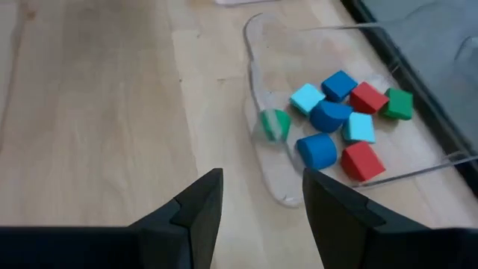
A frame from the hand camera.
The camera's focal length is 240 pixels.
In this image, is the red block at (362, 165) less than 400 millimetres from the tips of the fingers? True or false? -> True.
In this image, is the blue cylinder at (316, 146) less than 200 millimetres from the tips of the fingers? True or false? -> True.
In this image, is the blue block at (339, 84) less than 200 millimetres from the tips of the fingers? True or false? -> False.
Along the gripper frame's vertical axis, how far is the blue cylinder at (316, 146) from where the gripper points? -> Down by 44 millimetres.
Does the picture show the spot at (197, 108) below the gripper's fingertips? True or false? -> False.
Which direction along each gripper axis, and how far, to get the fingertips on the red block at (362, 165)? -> Right by 116 millimetres; down by 60 millimetres; forward by 128 millimetres.
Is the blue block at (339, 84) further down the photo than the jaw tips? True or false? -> False.
